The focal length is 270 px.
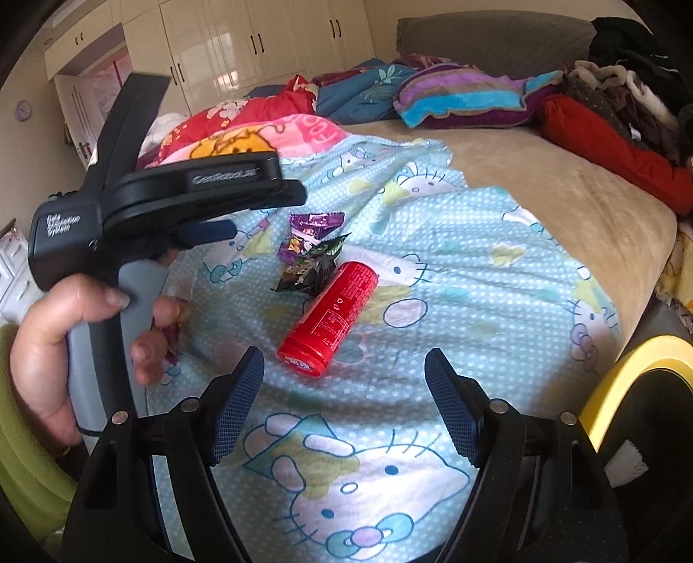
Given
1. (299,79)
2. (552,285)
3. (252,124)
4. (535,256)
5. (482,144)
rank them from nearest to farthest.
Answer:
(552,285) < (535,256) < (482,144) < (252,124) < (299,79)

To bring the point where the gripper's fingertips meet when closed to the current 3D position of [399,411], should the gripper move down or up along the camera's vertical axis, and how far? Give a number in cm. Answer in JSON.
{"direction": "down", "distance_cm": 3.7}

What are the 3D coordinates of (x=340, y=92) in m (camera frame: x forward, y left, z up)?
(0.659, 0.012, 0.587)

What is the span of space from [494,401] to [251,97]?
5.717 ft

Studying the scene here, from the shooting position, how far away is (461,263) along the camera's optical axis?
21.7cm

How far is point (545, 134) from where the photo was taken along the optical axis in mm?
472

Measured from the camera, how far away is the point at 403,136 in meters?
0.541

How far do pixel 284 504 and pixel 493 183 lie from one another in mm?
428

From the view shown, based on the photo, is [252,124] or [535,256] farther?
[252,124]

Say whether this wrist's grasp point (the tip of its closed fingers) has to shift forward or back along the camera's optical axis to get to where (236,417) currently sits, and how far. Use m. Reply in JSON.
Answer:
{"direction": "back", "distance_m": 0.047}

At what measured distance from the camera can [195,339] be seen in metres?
0.199

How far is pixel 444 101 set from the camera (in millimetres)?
488

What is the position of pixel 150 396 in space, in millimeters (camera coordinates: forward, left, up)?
(170, 168, -98)

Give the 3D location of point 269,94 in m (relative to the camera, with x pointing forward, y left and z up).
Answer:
(1.185, 0.426, 1.082)

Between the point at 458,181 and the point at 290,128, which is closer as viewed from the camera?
the point at 458,181

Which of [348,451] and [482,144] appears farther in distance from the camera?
[482,144]

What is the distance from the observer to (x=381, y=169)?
35.4cm

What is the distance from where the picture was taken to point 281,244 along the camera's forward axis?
0.288 m

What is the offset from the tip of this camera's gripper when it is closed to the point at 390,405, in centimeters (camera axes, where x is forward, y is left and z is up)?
(1.5, -2.6, -3.5)

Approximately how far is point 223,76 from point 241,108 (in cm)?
194.2

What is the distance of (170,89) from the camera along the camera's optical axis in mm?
1556

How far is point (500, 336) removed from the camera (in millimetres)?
160

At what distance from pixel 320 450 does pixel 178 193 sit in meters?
0.151

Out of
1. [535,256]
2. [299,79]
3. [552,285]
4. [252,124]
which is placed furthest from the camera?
[299,79]

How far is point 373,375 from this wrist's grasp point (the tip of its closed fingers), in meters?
0.042

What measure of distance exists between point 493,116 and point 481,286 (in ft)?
1.924

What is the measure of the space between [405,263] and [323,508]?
191mm
